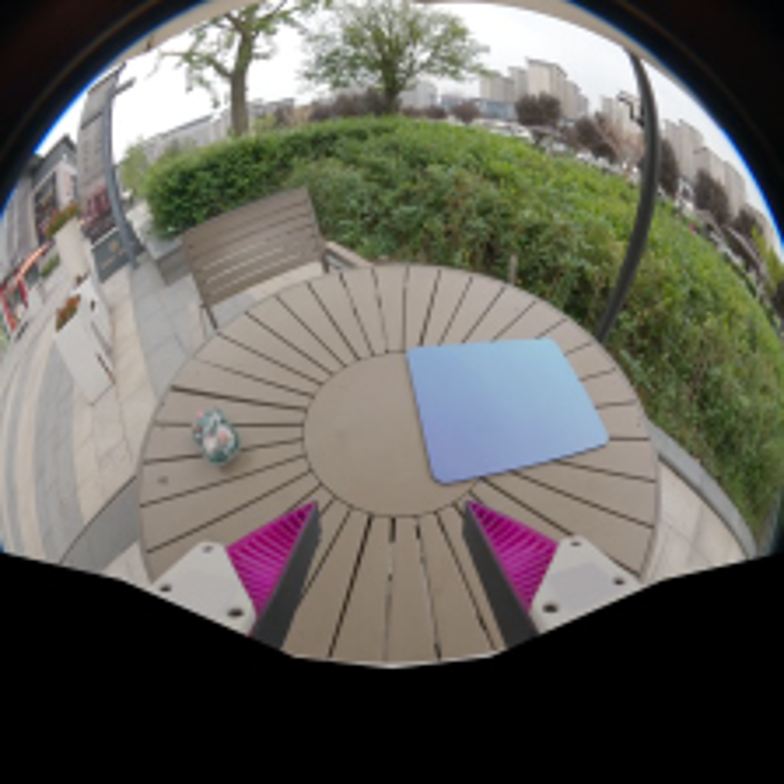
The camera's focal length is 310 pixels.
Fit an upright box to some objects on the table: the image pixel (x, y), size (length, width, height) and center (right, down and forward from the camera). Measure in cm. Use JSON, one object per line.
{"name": "small teal figurine", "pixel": [211, 432], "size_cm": [8.4, 5.4, 2.7], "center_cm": [-23.6, 6.3, 36.0]}

